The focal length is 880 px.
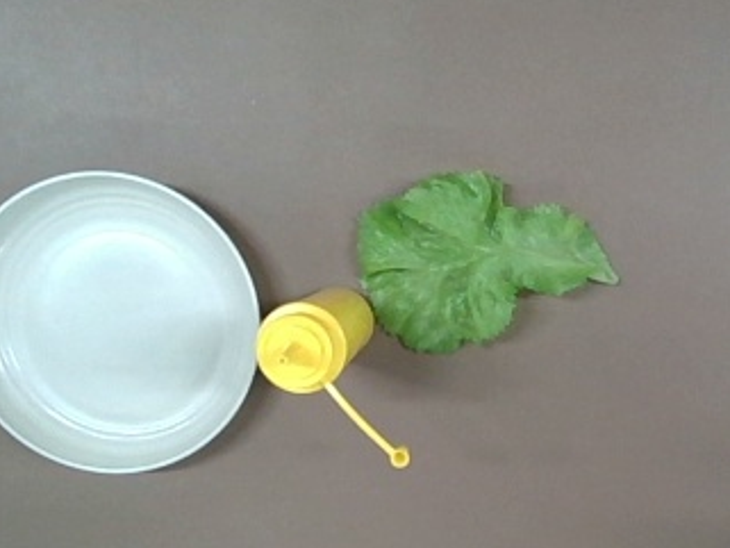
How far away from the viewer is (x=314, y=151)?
60.4cm

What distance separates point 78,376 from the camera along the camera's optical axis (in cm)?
63.2

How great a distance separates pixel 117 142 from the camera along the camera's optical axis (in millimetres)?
621

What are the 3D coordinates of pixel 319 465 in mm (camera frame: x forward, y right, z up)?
(618, -31, -134)

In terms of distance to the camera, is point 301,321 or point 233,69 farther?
point 233,69

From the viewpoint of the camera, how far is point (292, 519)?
623 mm

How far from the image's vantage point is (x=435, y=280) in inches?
23.17

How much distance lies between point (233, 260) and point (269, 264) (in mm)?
28

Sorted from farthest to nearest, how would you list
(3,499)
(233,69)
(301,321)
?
(3,499)
(233,69)
(301,321)

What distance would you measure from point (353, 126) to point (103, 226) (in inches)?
7.02

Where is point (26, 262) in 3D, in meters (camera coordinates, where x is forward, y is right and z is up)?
(0.627, -0.221, 0.006)

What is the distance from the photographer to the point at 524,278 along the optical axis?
575 millimetres

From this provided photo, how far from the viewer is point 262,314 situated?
61.6 centimetres

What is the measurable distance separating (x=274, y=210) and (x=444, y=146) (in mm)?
121

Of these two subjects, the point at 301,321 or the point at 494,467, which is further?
the point at 494,467

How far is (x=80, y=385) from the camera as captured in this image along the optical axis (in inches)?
24.88

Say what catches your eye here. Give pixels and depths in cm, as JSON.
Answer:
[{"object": "green lettuce leaf", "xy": [462, 258], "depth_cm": 58.2}, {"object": "beige plate", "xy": [105, 321], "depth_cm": 62.7}]

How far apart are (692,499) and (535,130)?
27.8 cm
